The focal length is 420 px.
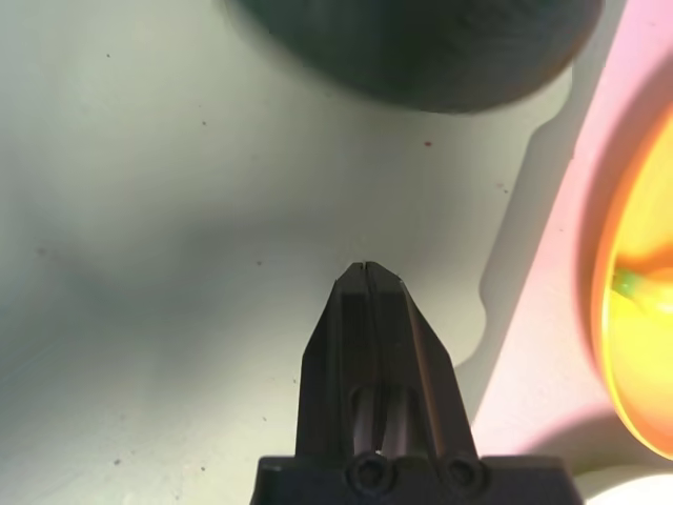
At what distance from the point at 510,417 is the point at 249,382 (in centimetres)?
10.9

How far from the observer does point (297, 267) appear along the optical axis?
0.456ft

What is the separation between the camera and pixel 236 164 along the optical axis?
127 mm

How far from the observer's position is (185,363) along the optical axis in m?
0.137

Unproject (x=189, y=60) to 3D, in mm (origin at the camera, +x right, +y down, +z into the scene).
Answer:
(-41, -55, 118)

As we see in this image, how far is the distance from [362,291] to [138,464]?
0.105 metres

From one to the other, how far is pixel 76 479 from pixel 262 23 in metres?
0.157

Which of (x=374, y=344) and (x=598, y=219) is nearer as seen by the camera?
(x=374, y=344)

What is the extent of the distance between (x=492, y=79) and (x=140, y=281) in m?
0.134

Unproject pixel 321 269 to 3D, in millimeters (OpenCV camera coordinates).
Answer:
(-3, 6, 141)

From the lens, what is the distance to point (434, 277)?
151 millimetres

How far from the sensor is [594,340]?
0.170 meters

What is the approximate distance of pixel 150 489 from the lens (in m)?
0.144

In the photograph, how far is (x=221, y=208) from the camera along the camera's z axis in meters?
0.129

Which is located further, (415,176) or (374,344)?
(415,176)

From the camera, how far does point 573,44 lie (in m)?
0.144

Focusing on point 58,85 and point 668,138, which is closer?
point 58,85

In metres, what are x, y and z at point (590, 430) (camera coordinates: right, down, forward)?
(0.117, 0.080, 0.184)

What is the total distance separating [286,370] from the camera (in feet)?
0.481

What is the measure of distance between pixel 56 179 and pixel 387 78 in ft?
0.340

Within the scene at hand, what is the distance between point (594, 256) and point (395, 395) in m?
0.132
